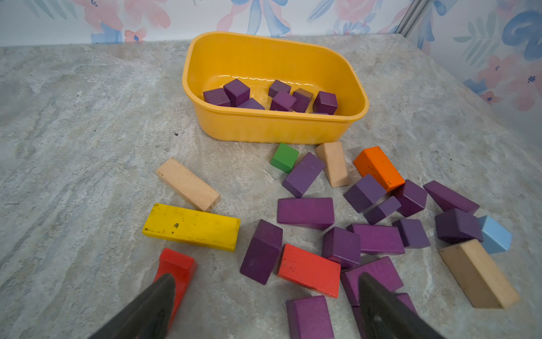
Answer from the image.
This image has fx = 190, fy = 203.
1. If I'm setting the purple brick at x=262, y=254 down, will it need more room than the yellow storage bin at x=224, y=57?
No
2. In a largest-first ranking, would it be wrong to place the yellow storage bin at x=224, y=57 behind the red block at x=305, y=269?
Yes
